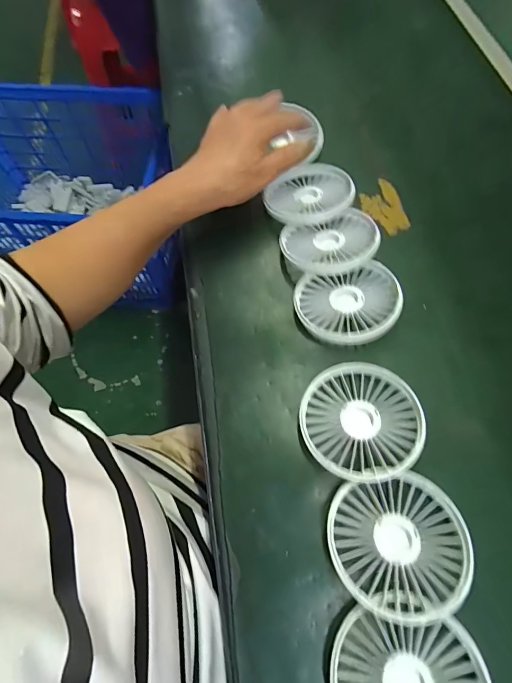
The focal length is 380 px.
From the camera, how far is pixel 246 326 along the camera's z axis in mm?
328

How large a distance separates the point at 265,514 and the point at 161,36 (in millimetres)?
647

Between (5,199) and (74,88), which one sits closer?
(74,88)

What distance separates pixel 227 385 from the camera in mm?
314

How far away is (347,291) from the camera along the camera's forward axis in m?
0.34

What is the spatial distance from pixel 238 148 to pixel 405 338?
0.22 metres

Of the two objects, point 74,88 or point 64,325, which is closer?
point 64,325

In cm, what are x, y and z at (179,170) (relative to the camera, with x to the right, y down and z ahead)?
(-6.8, -15.0, 33.4)

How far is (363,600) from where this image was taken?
0.760ft

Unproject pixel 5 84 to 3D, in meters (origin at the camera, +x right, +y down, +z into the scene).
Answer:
(-0.657, -0.674, 0.999)

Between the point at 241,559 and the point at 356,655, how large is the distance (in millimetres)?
88

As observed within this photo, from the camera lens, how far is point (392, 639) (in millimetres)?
235

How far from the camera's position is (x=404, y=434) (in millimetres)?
280

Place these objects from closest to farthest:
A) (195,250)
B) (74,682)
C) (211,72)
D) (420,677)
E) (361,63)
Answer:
1. (74,682)
2. (420,677)
3. (195,250)
4. (211,72)
5. (361,63)

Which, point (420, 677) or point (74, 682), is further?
point (420, 677)

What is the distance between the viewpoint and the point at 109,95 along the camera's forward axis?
1.01 m

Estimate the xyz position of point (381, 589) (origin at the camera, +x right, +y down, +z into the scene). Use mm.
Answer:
(79, 155, 239)

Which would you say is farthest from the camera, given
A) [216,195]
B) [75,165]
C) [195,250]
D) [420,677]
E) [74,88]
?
[75,165]

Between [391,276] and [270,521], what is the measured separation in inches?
8.83

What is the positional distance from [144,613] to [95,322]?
1.07 meters

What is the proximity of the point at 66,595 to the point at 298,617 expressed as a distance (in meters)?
0.15

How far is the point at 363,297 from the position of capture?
1.079 ft

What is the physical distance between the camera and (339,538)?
0.26 meters
